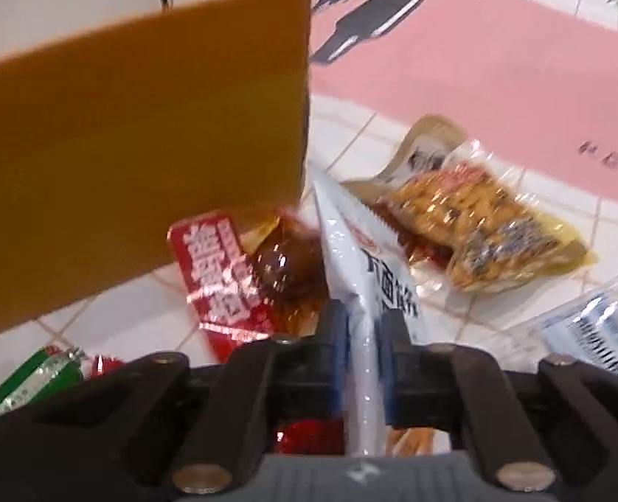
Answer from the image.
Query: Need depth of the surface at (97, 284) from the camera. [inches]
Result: 9.1 in
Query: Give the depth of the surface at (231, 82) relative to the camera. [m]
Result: 0.200 m
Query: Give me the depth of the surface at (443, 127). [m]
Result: 0.295 m
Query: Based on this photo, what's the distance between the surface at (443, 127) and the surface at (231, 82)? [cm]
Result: 14.1 cm
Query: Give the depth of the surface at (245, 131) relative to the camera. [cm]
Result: 22.1 cm
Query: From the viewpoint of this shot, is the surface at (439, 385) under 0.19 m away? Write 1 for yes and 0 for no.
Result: 1
